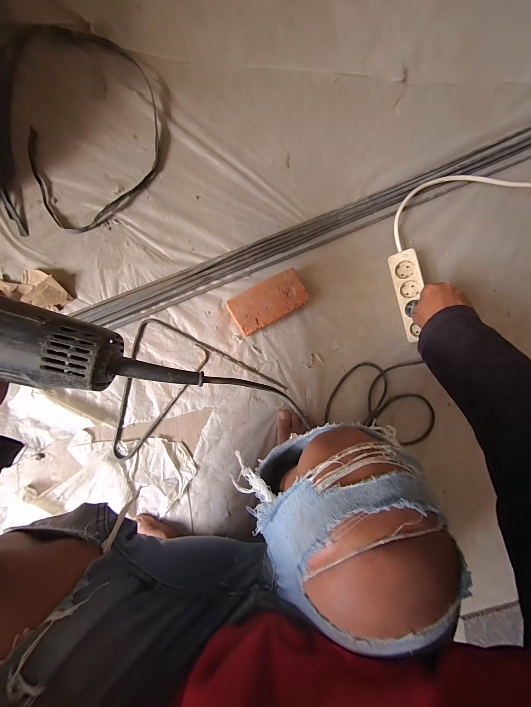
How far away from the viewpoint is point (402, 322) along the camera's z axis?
1.929 ft

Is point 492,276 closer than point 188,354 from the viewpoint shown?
No

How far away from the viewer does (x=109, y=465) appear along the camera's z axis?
504 mm

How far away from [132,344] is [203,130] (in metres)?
0.494

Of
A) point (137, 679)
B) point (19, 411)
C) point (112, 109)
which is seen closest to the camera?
point (137, 679)

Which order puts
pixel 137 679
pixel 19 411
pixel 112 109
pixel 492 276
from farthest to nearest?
pixel 492 276
pixel 112 109
pixel 19 411
pixel 137 679

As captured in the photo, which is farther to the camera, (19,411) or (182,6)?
(182,6)

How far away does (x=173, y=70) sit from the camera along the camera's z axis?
0.565m

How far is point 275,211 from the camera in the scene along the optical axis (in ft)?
1.877

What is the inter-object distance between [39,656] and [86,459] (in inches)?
14.32

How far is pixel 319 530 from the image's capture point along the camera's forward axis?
0.516 feet

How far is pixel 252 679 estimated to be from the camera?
17.3 centimetres

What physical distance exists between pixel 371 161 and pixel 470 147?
0.269 meters

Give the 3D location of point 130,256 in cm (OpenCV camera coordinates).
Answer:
(-27.6, -20.0, 52.3)

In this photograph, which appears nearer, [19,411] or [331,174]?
[19,411]

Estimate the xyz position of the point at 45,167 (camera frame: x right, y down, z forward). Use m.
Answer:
(-0.438, -0.371, 0.510)

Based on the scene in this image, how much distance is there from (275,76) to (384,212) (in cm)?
40.2

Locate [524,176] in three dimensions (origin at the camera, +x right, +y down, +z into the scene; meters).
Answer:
(0.685, -0.469, 0.676)

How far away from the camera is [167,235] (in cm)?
53.5

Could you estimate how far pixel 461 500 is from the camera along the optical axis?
588 mm

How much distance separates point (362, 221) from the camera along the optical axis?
58.5 cm

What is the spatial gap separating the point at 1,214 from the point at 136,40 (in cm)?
46.7

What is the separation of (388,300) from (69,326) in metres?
0.601
